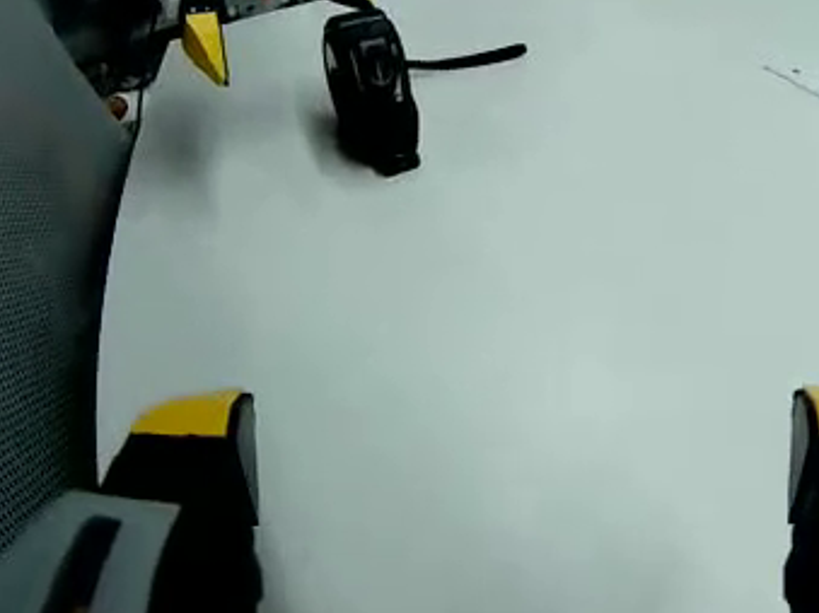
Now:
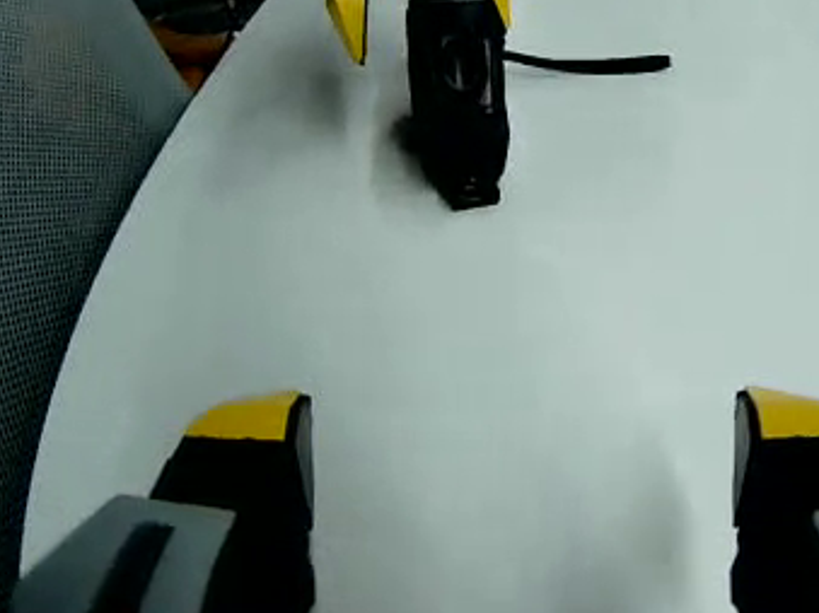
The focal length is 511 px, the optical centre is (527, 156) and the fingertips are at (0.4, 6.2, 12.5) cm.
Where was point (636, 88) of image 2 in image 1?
[505, 74]
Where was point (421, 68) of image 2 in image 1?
[344, 74]
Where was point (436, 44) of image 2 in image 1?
[358, 53]
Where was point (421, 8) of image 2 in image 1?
[337, 31]
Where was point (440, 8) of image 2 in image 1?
[352, 28]
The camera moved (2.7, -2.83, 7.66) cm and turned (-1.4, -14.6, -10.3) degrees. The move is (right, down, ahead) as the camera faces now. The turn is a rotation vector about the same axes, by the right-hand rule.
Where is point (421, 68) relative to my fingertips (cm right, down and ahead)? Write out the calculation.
Match in image 1: (344, 74)
Lens distortion: too large to triangulate
Depth by eye: about 23.3 cm
Right of the camera: about -5.0 cm
Down from the camera: about -4.1 cm
From the fingertips = (right, down, depth) - fingertips = (-5.0, -4.1, 23.3) - (0.4, 6.2, 12.5) = (-5.4, -10.3, 10.8) cm
Would the fingertips close on that exact spot? no
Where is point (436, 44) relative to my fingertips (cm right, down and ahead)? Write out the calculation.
Match in image 1: (358, 53)
Lens distortion: too large to triangulate
Depth by eye: about 22.7 cm
Right of the camera: about -4.2 cm
Down from the camera: about -5.1 cm
From the fingertips = (right, down, depth) - fingertips = (-4.2, -5.1, 22.7) - (0.4, 6.2, 12.5) = (-4.6, -11.3, 10.2) cm
Would the fingertips close on that exact spot? no
